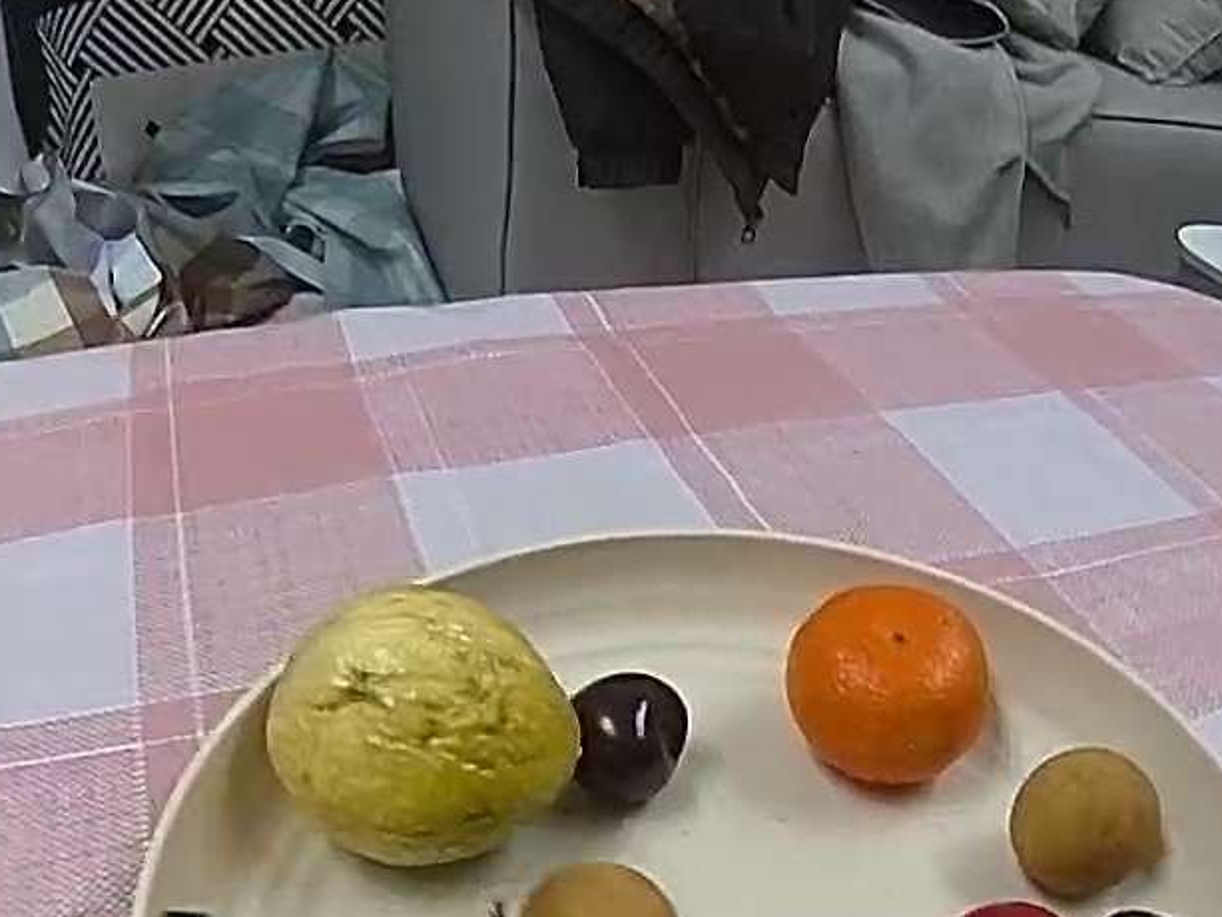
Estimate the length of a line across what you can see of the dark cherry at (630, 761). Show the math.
Actual size: about 2.6 cm
Edges: (630, 812), (632, 673)
Size in the image = sqrt((632 - 630)^2 + (812 - 673)^2) = 139 px
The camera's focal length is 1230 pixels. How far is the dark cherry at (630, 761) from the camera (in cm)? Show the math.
Depth = focal length * actual size / size in the image = 1230 * 2.6 / 139 = 23.0 cm
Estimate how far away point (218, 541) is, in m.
0.305
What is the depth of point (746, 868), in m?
0.222
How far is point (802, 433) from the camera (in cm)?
35.7
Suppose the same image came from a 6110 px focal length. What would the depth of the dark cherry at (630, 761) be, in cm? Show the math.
Depth = focal length * actual size / size in the image = 6110 * 2.6 / 139 = 114.3 cm
